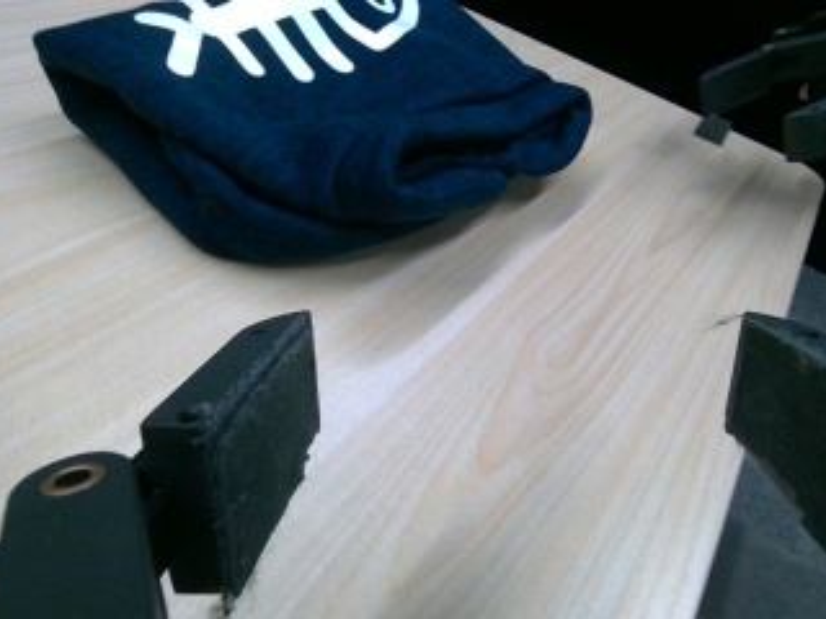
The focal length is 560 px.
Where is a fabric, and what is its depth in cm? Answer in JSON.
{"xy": [313, 122], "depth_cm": 20.6}
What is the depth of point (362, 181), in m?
0.182
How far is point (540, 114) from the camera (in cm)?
26.9
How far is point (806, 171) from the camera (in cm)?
38.5
